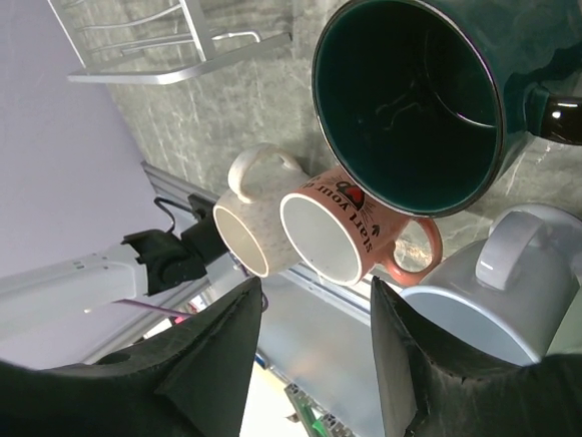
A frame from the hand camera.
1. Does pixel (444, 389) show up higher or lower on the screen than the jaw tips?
lower
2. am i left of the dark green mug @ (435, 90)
yes
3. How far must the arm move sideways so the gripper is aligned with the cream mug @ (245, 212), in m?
0.063 left
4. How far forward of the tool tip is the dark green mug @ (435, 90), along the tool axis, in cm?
12.1
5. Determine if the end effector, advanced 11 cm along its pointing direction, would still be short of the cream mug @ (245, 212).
yes
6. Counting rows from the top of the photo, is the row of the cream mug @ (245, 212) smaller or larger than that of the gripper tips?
smaller
